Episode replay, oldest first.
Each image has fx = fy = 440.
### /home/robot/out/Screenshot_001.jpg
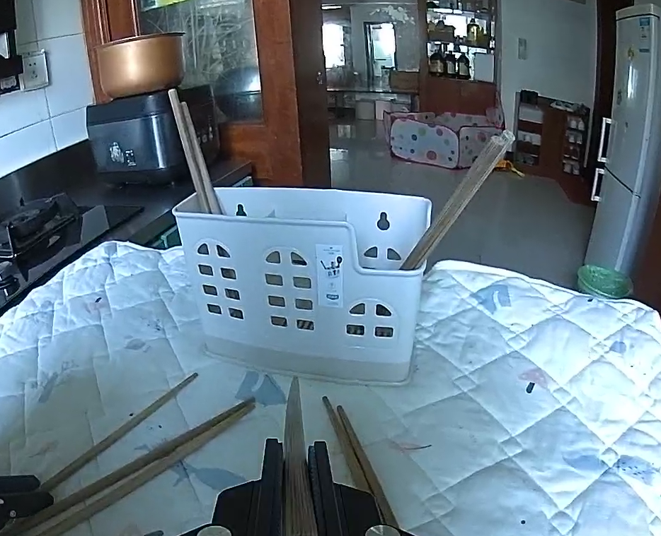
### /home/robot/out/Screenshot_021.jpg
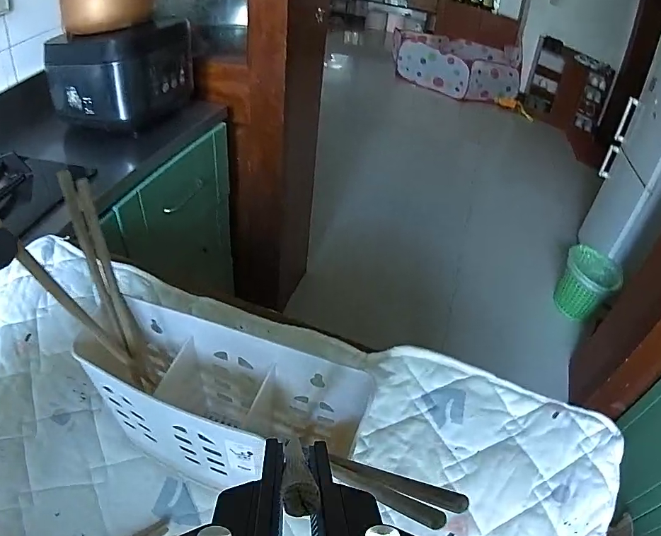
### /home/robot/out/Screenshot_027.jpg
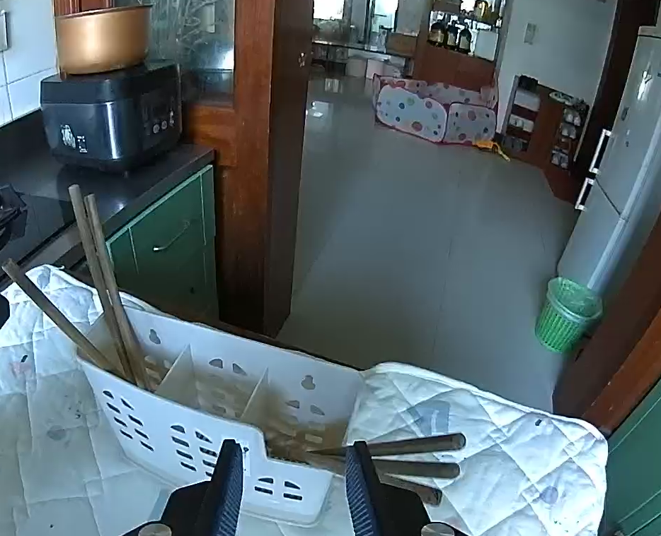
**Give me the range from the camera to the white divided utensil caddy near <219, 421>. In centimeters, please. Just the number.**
23.9

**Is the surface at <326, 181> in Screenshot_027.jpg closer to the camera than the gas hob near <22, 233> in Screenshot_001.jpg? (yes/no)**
no

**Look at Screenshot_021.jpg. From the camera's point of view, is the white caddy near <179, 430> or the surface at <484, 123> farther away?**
surface at <484, 123>

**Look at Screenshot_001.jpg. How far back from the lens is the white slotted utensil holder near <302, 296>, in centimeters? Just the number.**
32.8

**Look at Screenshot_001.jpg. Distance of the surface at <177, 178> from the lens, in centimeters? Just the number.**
98.4

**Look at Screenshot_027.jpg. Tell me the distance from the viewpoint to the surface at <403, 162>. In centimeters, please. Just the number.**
322.3

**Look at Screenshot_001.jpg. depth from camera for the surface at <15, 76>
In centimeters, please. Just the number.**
86.6

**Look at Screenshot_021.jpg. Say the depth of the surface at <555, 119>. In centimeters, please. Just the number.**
356.3

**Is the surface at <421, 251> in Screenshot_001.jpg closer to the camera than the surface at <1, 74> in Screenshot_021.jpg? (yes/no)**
yes

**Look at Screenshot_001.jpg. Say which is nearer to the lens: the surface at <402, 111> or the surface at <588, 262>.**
surface at <588, 262>

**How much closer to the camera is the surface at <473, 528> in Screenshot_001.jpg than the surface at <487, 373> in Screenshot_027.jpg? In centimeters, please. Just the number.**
135.7

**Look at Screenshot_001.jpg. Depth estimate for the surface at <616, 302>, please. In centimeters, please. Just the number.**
44.5

